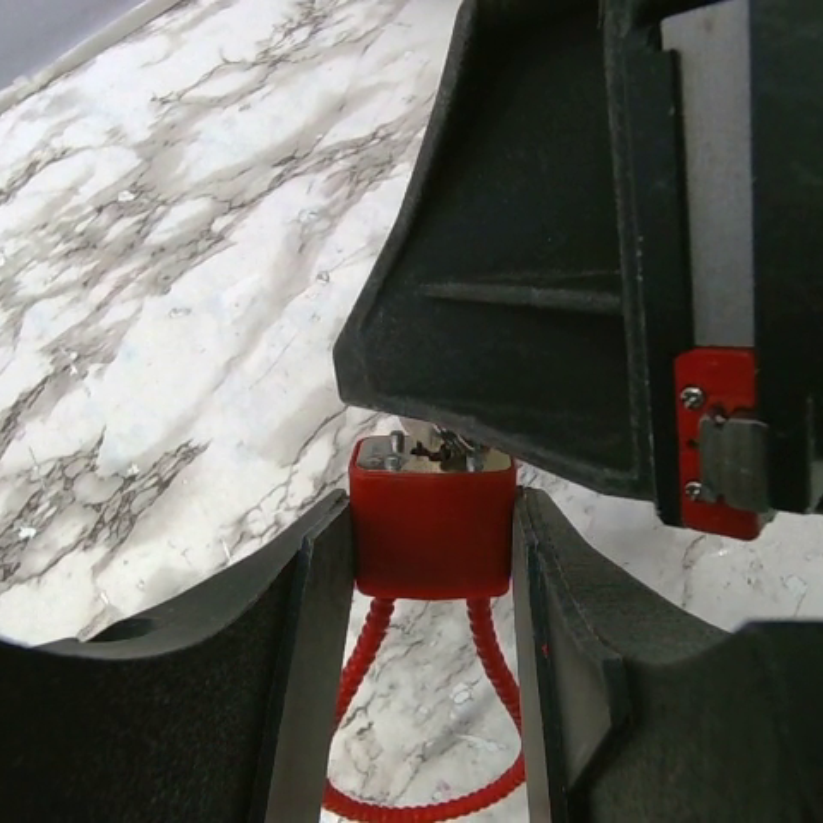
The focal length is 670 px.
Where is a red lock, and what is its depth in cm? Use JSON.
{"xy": [431, 515], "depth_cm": 13.3}
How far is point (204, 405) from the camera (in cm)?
32.3
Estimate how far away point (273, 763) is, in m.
0.078
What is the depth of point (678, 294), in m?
0.062
